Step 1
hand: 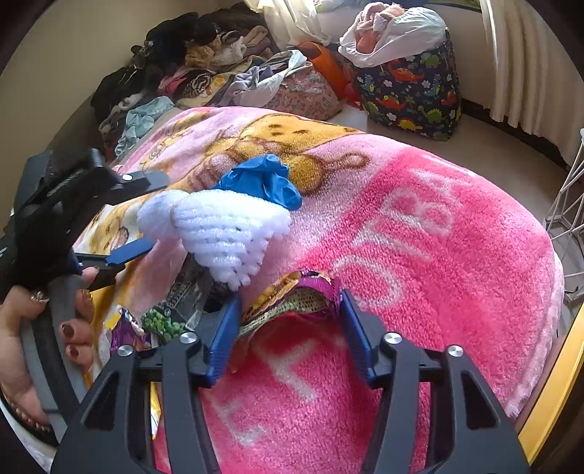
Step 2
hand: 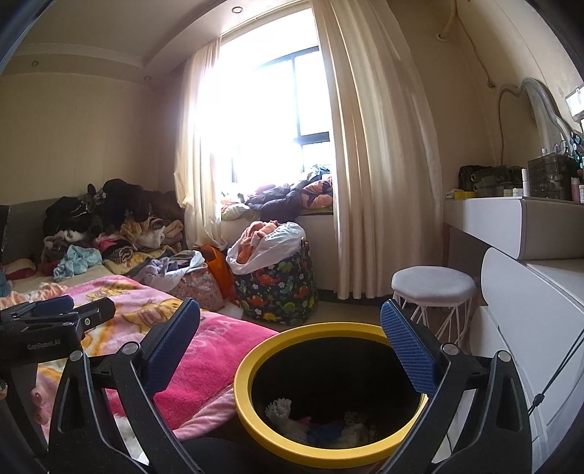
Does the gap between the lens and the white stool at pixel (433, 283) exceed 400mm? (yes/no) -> yes
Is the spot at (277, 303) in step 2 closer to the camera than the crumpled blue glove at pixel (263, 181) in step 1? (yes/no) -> no
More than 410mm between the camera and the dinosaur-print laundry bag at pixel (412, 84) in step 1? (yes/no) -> yes
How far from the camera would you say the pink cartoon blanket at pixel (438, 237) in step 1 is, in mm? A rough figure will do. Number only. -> 112
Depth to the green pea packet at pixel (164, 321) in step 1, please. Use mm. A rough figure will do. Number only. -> 106
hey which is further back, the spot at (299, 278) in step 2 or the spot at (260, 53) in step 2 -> spot at (260, 53) in step 2
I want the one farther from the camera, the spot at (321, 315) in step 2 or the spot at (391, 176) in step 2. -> spot at (321, 315) in step 2
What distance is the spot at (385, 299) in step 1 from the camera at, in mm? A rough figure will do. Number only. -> 107
